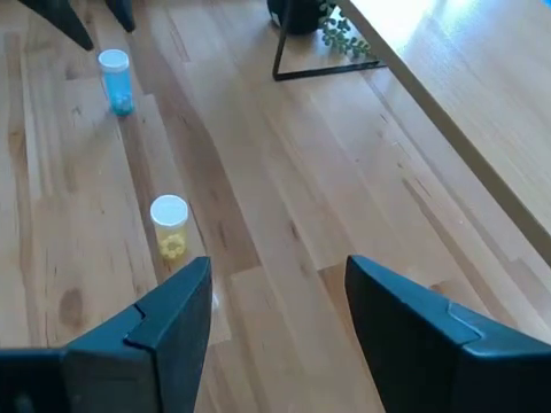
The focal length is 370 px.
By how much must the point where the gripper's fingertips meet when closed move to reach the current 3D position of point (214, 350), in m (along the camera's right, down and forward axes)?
(-0.049, 0.089, 0.165)

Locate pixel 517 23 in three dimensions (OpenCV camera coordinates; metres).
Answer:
(0.202, -0.154, 0.324)

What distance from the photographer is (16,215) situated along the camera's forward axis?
0.299m

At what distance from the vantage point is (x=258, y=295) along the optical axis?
305 millimetres

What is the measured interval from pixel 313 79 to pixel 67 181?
0.311 metres

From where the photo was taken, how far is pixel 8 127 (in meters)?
0.345

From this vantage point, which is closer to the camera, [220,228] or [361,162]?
[220,228]

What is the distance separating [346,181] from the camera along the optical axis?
38.9 cm

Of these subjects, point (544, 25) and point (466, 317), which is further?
point (544, 25)

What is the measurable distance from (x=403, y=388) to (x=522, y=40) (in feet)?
1.099

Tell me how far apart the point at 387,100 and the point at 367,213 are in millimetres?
182

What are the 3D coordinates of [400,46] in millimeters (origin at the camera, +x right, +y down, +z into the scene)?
(89, -116, 274)

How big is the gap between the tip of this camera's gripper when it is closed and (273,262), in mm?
216

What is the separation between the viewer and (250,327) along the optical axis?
11.37 inches

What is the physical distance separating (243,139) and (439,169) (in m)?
0.219

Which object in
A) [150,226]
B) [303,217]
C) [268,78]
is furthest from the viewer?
[268,78]

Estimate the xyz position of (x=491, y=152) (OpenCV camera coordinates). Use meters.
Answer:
(0.128, -0.032, 0.229)

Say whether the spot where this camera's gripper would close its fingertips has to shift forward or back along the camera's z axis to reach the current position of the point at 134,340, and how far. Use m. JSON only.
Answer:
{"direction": "back", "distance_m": 0.051}

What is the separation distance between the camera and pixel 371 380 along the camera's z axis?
287mm

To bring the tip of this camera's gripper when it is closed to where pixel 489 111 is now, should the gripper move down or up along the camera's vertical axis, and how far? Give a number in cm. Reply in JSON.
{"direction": "up", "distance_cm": 8.0}

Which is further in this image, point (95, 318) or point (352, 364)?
point (352, 364)

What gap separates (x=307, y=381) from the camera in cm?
27.7

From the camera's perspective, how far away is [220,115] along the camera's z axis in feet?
1.338

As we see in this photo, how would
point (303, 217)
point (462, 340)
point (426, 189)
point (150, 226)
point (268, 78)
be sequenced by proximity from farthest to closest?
point (268, 78)
point (426, 189)
point (303, 217)
point (150, 226)
point (462, 340)

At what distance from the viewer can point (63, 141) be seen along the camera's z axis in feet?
1.143

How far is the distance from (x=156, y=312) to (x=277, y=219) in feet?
0.919

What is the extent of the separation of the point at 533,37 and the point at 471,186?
15.6cm
